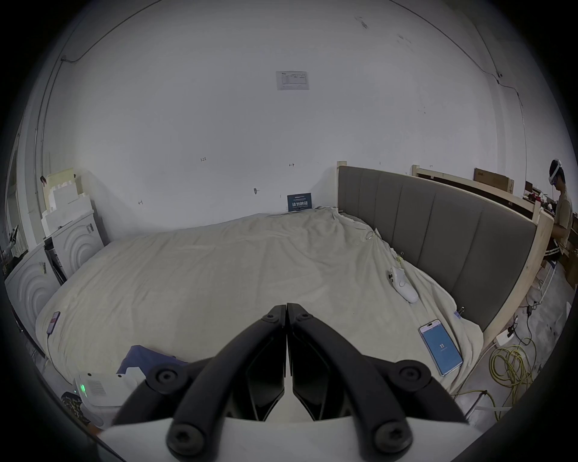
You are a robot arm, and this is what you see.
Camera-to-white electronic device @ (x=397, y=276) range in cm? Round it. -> 42cm
